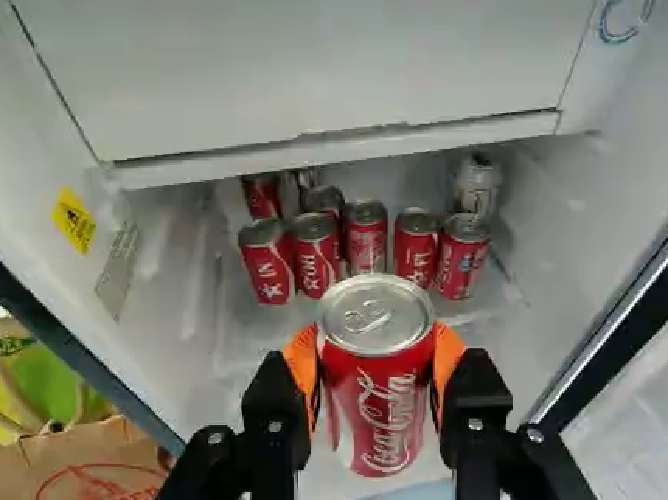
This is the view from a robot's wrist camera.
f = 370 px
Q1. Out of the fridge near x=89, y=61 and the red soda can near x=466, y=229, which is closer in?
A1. The fridge.

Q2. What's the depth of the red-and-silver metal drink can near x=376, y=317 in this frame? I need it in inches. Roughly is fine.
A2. About 7in.

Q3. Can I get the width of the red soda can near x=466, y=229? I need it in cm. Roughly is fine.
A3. About 5cm.

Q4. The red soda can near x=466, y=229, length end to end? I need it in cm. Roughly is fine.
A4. About 11cm.

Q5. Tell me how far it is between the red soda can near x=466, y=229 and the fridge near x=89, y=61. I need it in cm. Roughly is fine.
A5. About 36cm.

